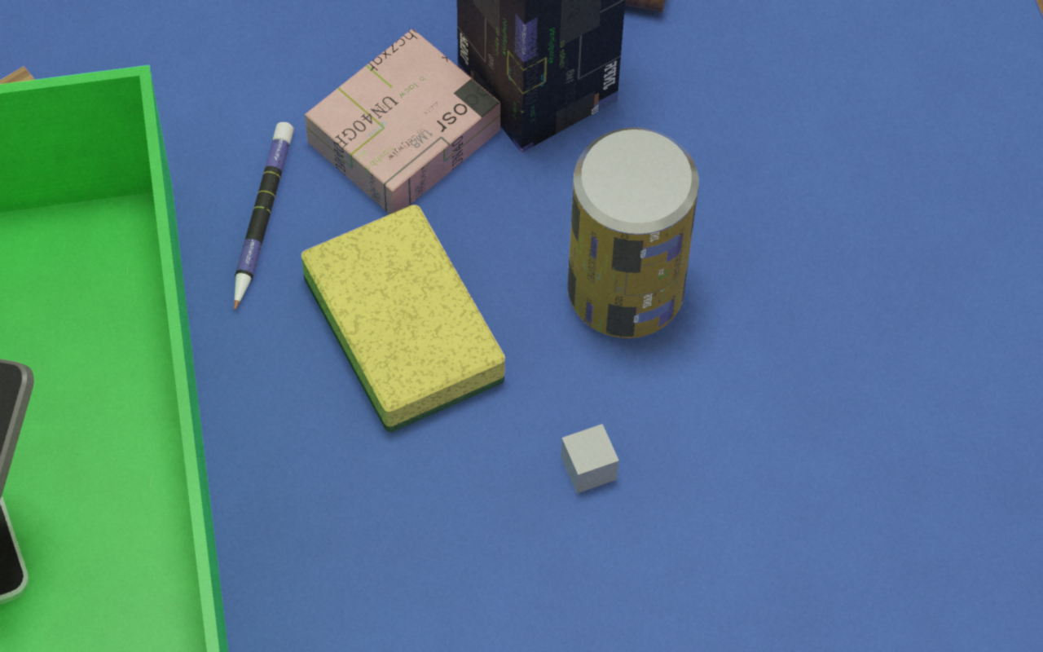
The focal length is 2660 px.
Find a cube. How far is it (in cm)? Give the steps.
Pixel: (589, 458)
Endpoints: (580, 432), (599, 485)
Size in pixels = √((599 - 580)² + (485 - 432)²) = 56 px
Actual size ≈ 3.1 cm
Distance from the camera = focal length × actual size / size in pixels = 2660 × 3.1 / 56 = 147.2 cm
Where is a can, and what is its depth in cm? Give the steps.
Pixel: (631, 231)
Endpoints: (570, 228), (691, 237)
Size in pixels = √((691 - 570)² + (237 - 228)²) = 121 px
Actual size ≈ 6.5 cm
Distance from the camera = focal length × actual size / size in pixels = 2660 × 6.5 / 121 = 142.9 cm
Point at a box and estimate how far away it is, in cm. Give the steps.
Pixel: (402, 122)
Endpoints: (342, 172), (463, 71)
Size in pixels = √((463 - 342)² + (172 - 71)²) = 158 px
Actual size ≈ 9.1 cm
Distance from the camera = focal length × actual size / size in pixels = 2660 × 9.1 / 158 = 153.2 cm
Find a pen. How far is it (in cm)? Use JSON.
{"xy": [262, 209], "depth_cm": 151.7}
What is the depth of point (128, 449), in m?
1.450
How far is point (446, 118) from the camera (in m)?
1.524
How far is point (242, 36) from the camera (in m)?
1.587
